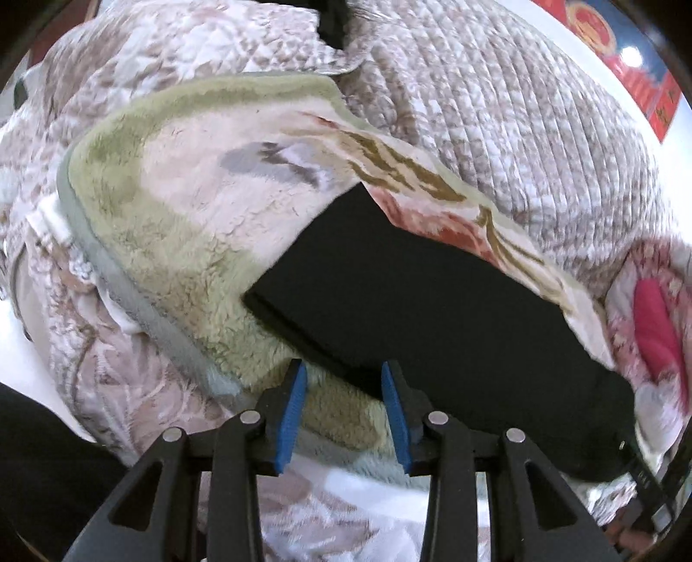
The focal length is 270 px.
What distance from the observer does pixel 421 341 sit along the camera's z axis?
5.67 inches

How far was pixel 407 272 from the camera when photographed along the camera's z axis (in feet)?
0.58

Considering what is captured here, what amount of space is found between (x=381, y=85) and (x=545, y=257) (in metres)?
0.48

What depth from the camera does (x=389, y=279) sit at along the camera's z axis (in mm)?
165

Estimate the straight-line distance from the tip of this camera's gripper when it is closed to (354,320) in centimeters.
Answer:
2.5

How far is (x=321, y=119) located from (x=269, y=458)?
35.2 centimetres

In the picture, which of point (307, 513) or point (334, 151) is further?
point (334, 151)

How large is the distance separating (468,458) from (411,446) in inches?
0.70

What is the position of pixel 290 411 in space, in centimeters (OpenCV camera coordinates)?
(-1.7, 3.9, 8.4)

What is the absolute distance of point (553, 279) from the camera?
1.141 feet

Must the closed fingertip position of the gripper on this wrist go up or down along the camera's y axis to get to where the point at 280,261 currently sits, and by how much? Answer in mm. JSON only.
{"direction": "up", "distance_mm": 54}

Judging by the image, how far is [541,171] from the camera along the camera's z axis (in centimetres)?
39.4

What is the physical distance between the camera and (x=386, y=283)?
162 mm

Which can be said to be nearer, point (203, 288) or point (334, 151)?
point (203, 288)

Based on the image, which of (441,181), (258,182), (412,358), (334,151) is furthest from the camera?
(441,181)

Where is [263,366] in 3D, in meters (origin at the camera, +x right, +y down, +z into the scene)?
(-0.034, 0.030, 0.109)

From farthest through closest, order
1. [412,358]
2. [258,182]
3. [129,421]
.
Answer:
1. [258,182]
2. [412,358]
3. [129,421]

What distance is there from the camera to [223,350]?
10.2 cm

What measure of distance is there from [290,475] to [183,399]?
57 millimetres

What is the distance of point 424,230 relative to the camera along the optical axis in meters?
0.27

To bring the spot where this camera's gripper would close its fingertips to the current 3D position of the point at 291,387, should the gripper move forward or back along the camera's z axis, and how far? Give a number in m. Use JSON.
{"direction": "back", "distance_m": 0.037}

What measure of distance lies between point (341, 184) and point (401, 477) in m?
0.20

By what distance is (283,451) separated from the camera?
0.221 feet

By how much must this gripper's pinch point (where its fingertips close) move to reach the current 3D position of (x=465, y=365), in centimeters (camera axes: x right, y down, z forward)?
(7.4, 0.6, 1.3)

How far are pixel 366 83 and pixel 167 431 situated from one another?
22.08 inches

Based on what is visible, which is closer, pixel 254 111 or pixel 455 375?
pixel 455 375

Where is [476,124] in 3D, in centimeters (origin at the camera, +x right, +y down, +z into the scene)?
(26.1, -33.3, 38.5)
